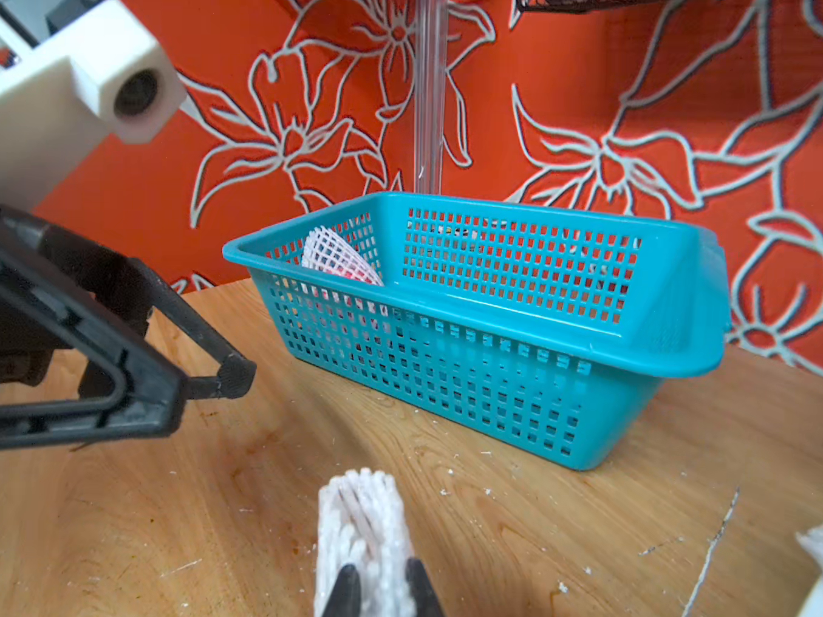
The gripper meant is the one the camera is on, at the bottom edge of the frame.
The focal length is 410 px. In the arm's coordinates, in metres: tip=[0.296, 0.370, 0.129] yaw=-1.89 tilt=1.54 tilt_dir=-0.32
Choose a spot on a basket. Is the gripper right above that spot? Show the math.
Basket: at (559, 282)
Where the gripper would land: (385, 583)
Offset right in the picture ≈ 0.181 m
Offset up in the picture ≈ 0.352 m
Picture right, in the arm's axes = (cos(yaw), sin(yaw)) = (cos(-1.89), sin(-1.89)) = (-0.314, -0.949)
Picture up, in the arm's axes = (-sin(yaw), cos(yaw)) = (0.949, -0.314)
Move = offset right × picture right + offset up × picture up = 0.181 × (-0.314, -0.949) + 0.352 × (0.949, -0.314) = (0.277, -0.282) m
New position = tip + move = (0.296, 0.370) + (0.277, -0.282) = (0.573, 0.088) m
Length of the move = √(0.277² + (-0.282)²) = 0.395 m
Lined up (within 0.02 m)? 0.395 ≥ 0.02, so no
